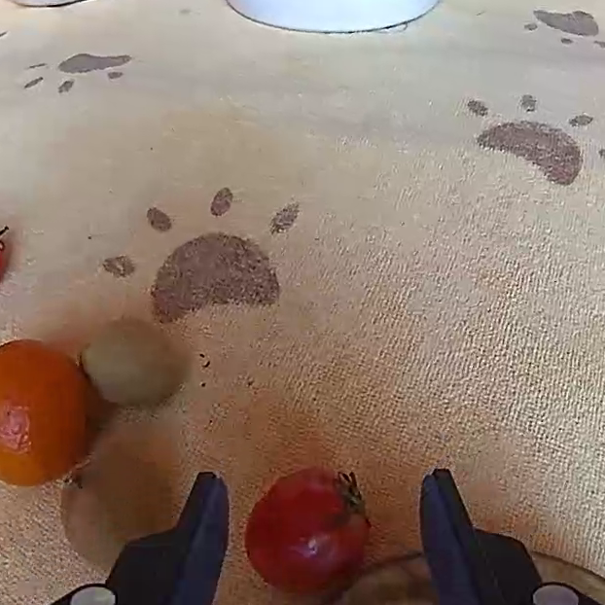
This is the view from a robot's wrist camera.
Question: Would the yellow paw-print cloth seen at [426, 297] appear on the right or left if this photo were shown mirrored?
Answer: left

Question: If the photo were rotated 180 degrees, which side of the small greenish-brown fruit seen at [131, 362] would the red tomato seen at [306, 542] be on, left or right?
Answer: left

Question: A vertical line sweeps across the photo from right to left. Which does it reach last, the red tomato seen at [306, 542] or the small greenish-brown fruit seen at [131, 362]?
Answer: the small greenish-brown fruit

